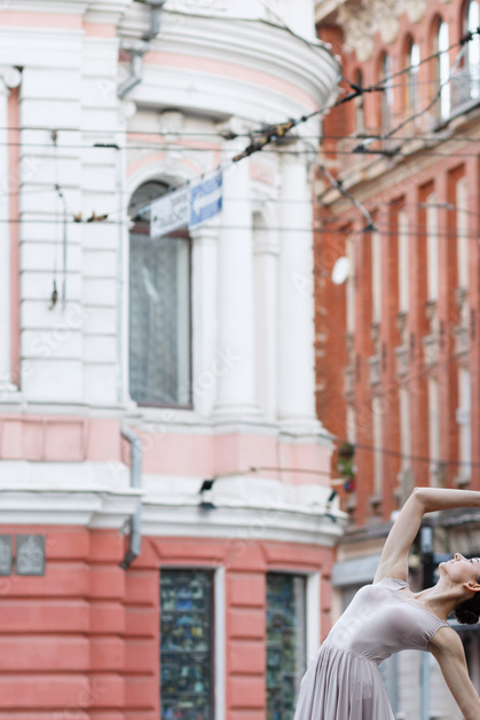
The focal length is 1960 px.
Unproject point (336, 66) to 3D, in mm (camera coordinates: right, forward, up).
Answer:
(1471, 30106, 4477)

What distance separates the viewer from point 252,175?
2857cm

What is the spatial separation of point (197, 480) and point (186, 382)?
4.91 ft

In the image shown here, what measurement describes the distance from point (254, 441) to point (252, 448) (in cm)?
10

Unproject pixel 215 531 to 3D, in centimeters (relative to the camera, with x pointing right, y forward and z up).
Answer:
(-34, 2730, -239)

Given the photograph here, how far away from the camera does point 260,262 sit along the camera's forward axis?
29.0 meters

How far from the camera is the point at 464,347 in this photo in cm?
4189

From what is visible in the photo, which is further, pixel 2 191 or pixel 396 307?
pixel 396 307

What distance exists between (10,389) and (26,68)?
4228 millimetres

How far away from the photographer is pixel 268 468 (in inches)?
1097

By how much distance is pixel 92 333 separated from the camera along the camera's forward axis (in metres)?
25.8

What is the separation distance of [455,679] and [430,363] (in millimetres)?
36946

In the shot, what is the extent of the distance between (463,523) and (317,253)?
11.2 m

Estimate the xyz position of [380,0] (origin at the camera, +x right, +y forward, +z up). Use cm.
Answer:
(338, 4731, 863)

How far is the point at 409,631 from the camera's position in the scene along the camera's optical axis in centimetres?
699

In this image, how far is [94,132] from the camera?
85.4 ft

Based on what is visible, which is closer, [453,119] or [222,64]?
[222,64]

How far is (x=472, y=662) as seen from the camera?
41195 millimetres

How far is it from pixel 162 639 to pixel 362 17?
975 inches

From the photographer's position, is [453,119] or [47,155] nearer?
[47,155]

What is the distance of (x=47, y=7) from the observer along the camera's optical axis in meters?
25.7
